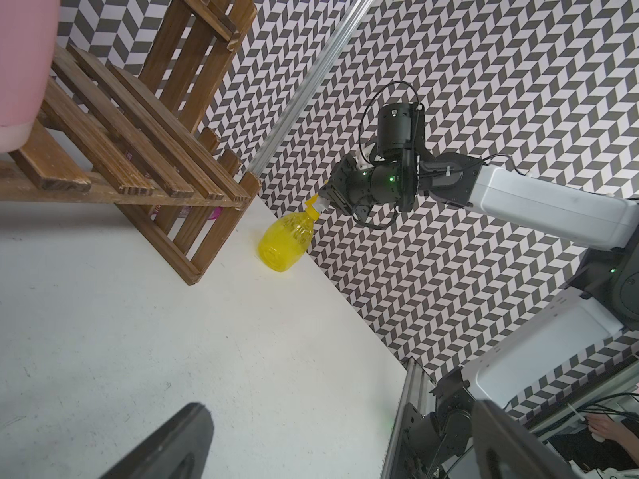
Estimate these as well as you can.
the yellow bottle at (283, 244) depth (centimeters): 52.4
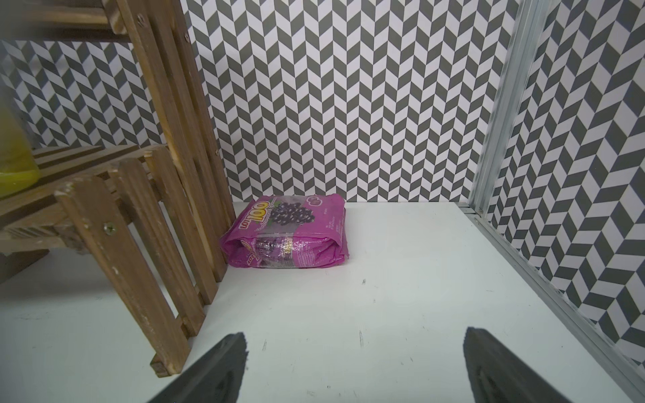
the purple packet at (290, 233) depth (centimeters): 30.1
